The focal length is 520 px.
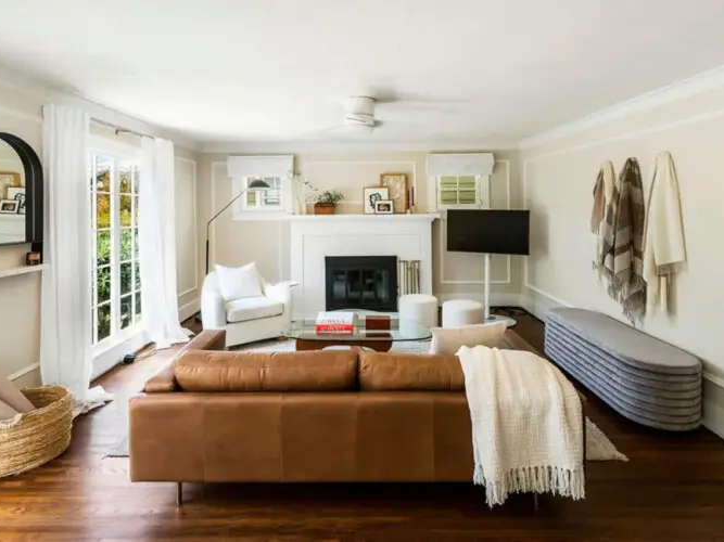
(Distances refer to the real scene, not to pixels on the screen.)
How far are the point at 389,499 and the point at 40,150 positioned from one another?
10.5ft

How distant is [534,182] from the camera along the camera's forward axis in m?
6.70

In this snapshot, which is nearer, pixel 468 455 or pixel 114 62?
pixel 468 455

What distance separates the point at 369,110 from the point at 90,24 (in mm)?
2129

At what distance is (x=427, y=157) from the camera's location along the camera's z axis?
23.3ft

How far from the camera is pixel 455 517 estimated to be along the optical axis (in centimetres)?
243

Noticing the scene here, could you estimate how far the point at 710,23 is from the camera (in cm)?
250

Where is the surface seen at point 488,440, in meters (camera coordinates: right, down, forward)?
(0.55, 0.73, 2.27)

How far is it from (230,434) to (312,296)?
4.50m

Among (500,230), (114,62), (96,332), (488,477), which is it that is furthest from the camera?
(500,230)

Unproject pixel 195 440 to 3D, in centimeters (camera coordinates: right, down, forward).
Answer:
(-75, 77, 236)

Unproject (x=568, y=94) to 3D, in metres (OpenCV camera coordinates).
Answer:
(1.61, -1.37, 4.11)

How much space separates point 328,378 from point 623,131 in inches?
137

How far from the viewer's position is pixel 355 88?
150 inches

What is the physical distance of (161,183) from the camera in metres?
5.37

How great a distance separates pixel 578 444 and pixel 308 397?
119 centimetres

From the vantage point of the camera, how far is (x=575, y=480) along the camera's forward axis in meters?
2.26

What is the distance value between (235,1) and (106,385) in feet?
10.7

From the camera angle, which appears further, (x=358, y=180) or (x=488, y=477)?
(x=358, y=180)

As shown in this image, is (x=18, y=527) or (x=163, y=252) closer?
(x=18, y=527)

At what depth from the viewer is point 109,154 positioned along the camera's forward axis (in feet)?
15.7

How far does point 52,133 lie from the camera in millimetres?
3585

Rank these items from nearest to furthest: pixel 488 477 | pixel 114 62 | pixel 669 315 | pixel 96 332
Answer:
pixel 488 477 < pixel 114 62 < pixel 669 315 < pixel 96 332
